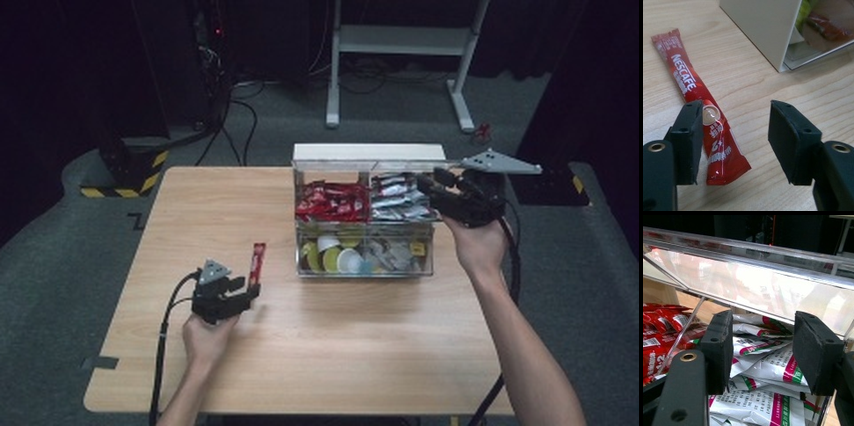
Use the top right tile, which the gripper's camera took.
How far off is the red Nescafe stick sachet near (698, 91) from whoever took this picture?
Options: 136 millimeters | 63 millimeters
136 millimeters
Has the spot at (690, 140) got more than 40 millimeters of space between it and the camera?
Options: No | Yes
Yes
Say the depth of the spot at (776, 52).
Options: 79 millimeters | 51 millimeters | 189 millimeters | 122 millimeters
189 millimeters
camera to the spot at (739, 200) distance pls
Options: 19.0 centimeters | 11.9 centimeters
11.9 centimeters
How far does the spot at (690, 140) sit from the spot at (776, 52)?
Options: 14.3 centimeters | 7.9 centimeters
14.3 centimeters
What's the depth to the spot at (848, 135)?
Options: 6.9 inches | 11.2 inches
6.9 inches
